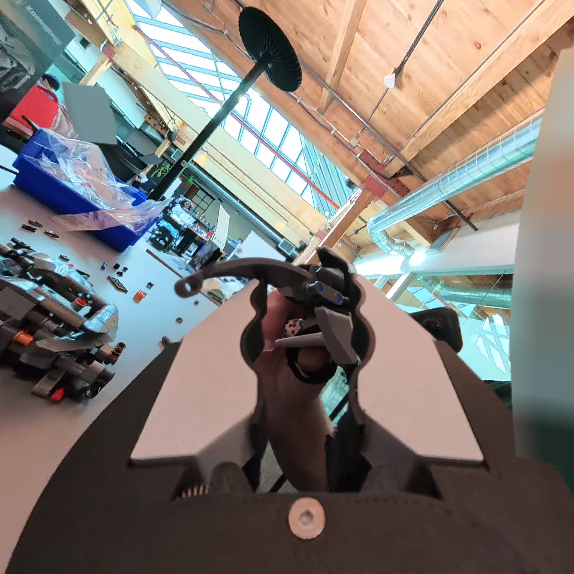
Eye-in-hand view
pixel (157, 348) camera range (mm)	363
pixel (490, 235) z-depth (mm)	3268
pixel (341, 511) ↔ pixel (482, 193) distance (mm)	4556
